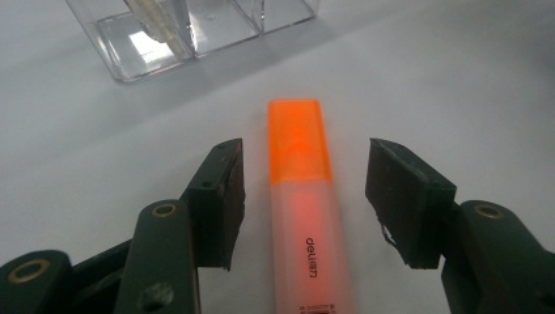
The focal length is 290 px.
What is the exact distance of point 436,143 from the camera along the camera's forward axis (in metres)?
0.137

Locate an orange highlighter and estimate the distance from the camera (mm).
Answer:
(301,177), 107 mm

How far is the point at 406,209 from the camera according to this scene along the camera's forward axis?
74 mm

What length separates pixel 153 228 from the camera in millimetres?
61

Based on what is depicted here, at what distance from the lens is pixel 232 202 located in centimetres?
8.1

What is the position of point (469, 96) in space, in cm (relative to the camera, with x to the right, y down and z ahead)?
(10.4, -3.3, 15.3)

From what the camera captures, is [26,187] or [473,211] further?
[26,187]

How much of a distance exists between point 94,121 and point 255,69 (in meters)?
0.084

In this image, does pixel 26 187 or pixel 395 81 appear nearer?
pixel 26 187

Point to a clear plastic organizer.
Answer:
(189, 33)

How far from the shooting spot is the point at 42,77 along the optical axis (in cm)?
14.7

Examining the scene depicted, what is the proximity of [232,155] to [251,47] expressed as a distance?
99 mm

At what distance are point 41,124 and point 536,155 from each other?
0.236 meters

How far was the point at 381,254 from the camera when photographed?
10.9 centimetres

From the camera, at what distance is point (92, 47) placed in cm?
16.0

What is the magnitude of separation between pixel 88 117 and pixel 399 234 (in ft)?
0.470

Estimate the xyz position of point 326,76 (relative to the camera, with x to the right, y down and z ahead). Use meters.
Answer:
(0.027, -0.044, 0.156)

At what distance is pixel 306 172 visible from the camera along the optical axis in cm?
10.8

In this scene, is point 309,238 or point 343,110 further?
point 343,110
